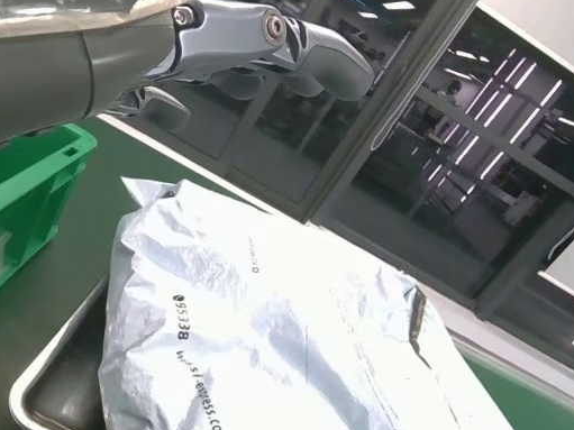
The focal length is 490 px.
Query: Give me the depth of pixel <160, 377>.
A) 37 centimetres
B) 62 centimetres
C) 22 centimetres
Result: C
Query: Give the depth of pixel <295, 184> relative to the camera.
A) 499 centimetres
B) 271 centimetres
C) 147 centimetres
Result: B
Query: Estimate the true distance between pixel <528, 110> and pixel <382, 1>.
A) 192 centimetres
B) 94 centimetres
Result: B
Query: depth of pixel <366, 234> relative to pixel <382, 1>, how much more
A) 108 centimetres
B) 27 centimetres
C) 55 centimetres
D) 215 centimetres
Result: C
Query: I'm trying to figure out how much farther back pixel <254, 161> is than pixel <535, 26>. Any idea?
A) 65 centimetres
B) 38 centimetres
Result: B
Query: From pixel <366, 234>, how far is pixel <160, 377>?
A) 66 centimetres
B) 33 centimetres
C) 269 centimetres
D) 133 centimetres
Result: C
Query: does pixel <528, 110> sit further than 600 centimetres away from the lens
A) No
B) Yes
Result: A
